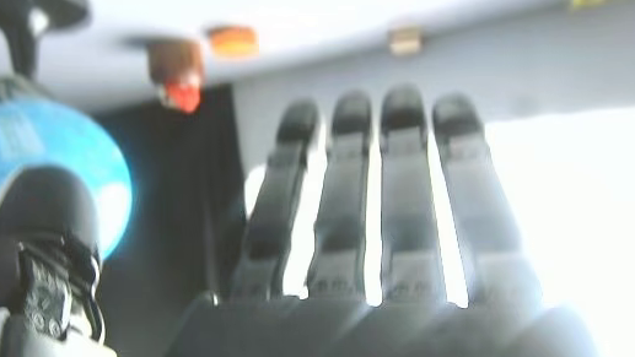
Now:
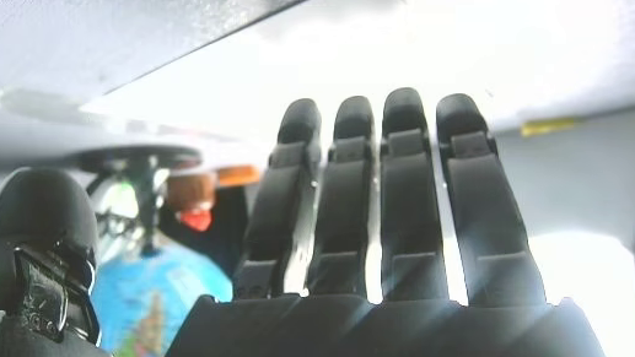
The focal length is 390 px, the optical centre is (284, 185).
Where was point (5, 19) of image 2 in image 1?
out of view
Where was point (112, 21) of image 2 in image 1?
out of view
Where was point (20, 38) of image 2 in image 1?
out of view
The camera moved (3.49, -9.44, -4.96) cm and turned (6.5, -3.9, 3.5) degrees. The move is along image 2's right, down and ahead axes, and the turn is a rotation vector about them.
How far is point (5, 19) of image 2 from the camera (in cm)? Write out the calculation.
Same point in image 1: out of view, so can't triangulate
Depth by eye ≈ 12.5 cm
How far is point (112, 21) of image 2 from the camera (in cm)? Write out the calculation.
Same point in image 1: out of view, so can't triangulate
Depth by eye ≈ 13.5 cm
